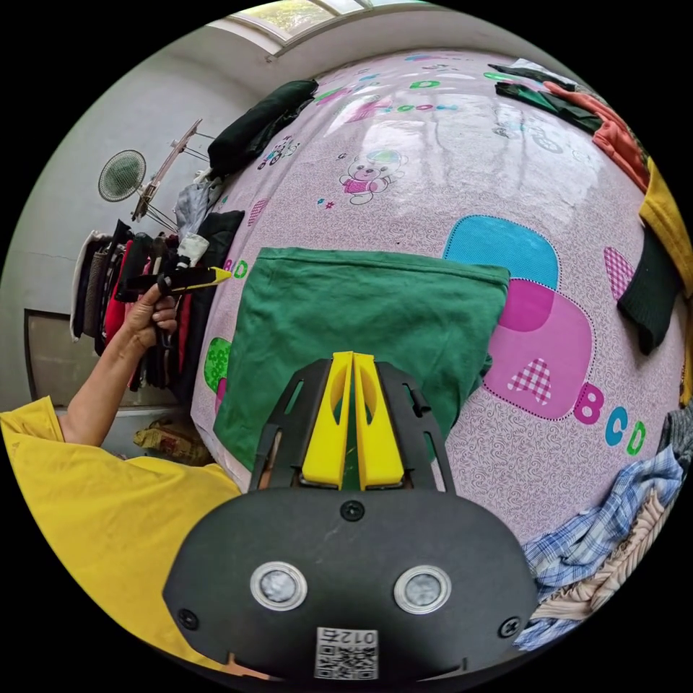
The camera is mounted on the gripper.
1. Next, the distance between the point at <451, 227> and the point at <500, 257>.
A: 142 mm B: 76 mm
B
2. Is the point at <410, 240> more in the foreground than the point at <353, 228>?
A: No B: Yes
B
3. What's the camera depth reading for the point at <185, 431>?
A: 1958 mm B: 1029 mm
A
4. i need the depth for the point at <500, 257>
A: 191 mm B: 291 mm
A
5. Camera-wise, the point at <484, 478> or the point at <240, 268>, which is closer?
A: the point at <240, 268> B: the point at <484, 478>
B
